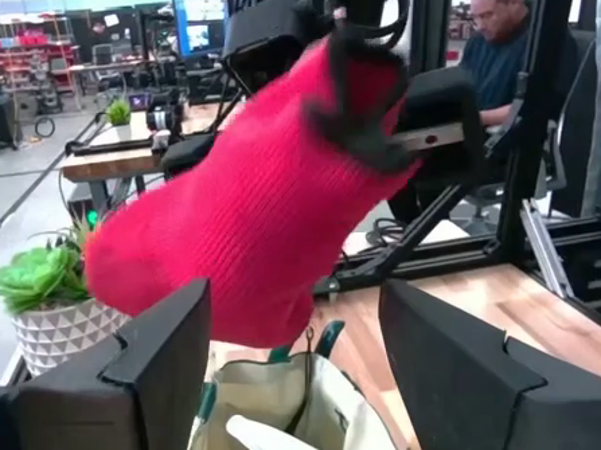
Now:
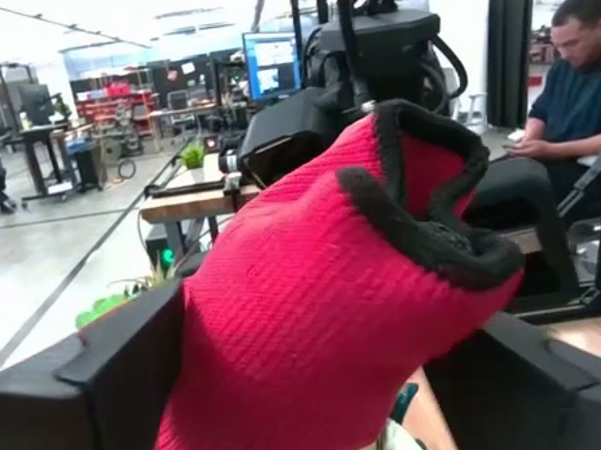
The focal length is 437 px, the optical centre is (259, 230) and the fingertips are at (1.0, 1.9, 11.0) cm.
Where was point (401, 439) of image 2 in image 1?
[328, 372]
